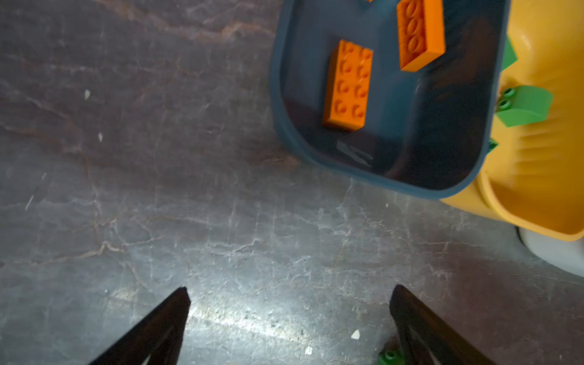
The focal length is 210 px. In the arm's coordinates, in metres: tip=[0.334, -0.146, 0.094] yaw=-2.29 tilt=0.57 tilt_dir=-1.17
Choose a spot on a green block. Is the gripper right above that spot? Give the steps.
Green block: pixel (524, 104)
Spot straight below the gripper: (261, 248)
Gap right in the image ≈ 0.287 m
Gap up in the image ≈ 0.133 m
Image right, in the arm's axes = (cos(yaw), sin(yaw)) = (cos(-2.29), sin(-2.29)) = (-0.659, -0.752)
Image up, in the arm's axes = (-sin(yaw), cos(yaw)) = (0.752, -0.659)
Move = gap right × image right + gap up × image up = 0.287 × (-0.659, -0.752) + 0.133 × (0.752, -0.659) = (-0.089, -0.303) m
New position = tip + move = (0.334, -0.146) + (-0.089, -0.303) = (0.245, -0.449) m
Length of the move = √((-0.089)² + (-0.303)²) = 0.316 m
Lined up (within 0.02 m)? 0.316 ≥ 0.02, so no
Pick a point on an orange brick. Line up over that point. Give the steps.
Orange brick: pixel (420, 14)
Spot straight below the gripper: (261, 248)
Gap right in the image ≈ 0.142 m
Gap up in the image ≈ 0.196 m
Image right, in the arm's axes = (cos(yaw), sin(yaw)) = (cos(-2.29), sin(-2.29)) = (-0.659, -0.752)
Image up, in the arm's axes = (-sin(yaw), cos(yaw)) = (0.752, -0.659)
Move = gap right × image right + gap up × image up = 0.142 × (-0.659, -0.752) + 0.196 × (0.752, -0.659) = (0.054, -0.236) m
New position = tip + move = (0.334, -0.146) + (0.054, -0.236) = (0.388, -0.382) m
Length of the move = √(0.054² + (-0.236)²) = 0.242 m
Lined up to begin with (within 0.02 m)? 0.242 ≥ 0.02, so no
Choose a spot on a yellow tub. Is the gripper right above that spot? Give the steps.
Yellow tub: pixel (526, 189)
Spot straight below the gripper: (261, 248)
Gap right in the image ≈ 0.304 m
Gap up in the image ≈ 0.046 m
Image right, in the arm's axes = (cos(yaw), sin(yaw)) = (cos(-2.29), sin(-2.29)) = (-0.659, -0.752)
Image up, in the arm's axes = (-sin(yaw), cos(yaw)) = (0.752, -0.659)
Move = gap right × image right + gap up × image up = 0.304 × (-0.659, -0.752) + 0.046 × (0.752, -0.659) = (-0.166, -0.259) m
New position = tip + move = (0.334, -0.146) + (-0.166, -0.259) = (0.168, -0.405) m
Length of the move = √((-0.166)² + (-0.259)²) = 0.308 m
Lined up (within 0.02 m)? 0.308 ≥ 0.02, so no
